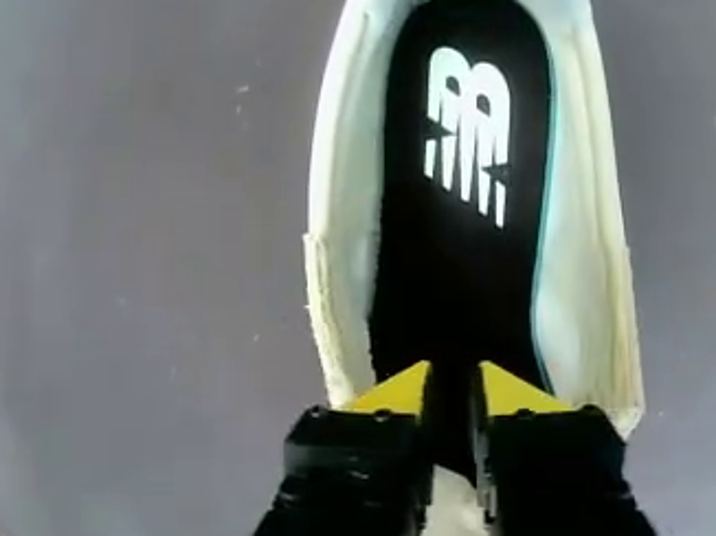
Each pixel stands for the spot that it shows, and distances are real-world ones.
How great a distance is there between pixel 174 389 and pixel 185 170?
4.83 inches

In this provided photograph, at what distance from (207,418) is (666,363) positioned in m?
0.25

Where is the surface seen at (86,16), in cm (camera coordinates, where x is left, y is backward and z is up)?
(15.9, -19.6, 12.5)

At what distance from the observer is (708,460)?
209 millimetres

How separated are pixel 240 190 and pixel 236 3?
0.281 ft

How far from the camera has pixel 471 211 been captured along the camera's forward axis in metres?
0.15

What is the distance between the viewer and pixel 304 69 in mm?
185

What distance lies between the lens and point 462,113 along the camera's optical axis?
0.14m

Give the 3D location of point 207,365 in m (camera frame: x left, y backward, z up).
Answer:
(0.081, -0.236, -0.053)

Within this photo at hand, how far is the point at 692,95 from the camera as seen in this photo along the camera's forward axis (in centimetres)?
15.8

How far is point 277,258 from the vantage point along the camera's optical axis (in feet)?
0.69

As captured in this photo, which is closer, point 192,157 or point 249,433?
point 192,157

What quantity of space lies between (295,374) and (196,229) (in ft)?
0.28

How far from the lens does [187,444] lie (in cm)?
25.7

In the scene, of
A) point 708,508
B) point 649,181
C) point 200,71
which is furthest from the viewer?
point 708,508

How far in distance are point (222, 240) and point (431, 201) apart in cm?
10.8

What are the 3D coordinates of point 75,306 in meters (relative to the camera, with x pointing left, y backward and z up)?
(0.174, -0.245, -0.030)

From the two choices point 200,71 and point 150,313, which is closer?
point 200,71

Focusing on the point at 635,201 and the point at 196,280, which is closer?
the point at 635,201

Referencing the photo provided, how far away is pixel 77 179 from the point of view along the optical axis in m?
0.22

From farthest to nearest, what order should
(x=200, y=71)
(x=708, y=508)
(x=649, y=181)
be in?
(x=708, y=508) → (x=200, y=71) → (x=649, y=181)

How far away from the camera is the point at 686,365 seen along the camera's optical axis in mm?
194

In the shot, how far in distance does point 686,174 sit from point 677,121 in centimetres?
2.5
